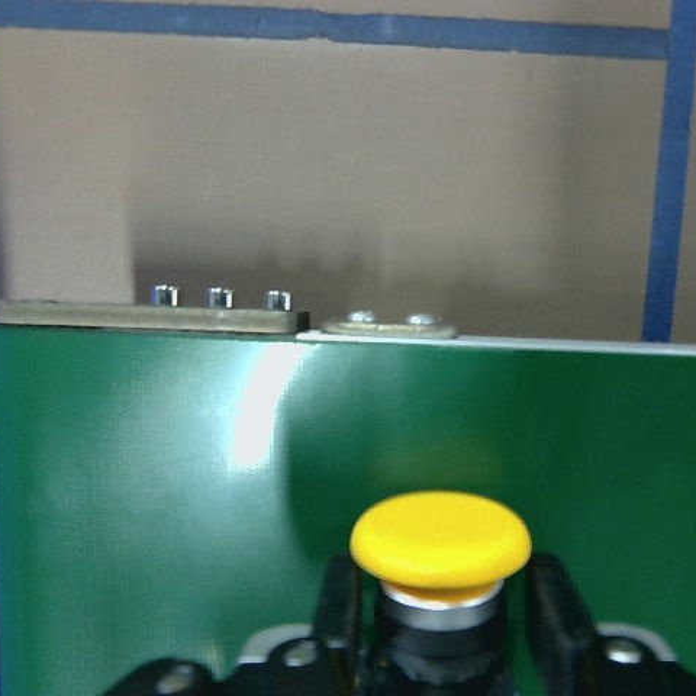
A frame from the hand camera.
[INFO] planar end effector move to the yellow-capped button (centimeters): left 0.4, up 1.8
[INFO] the yellow-capped button z-depth (centimeters): 14.9
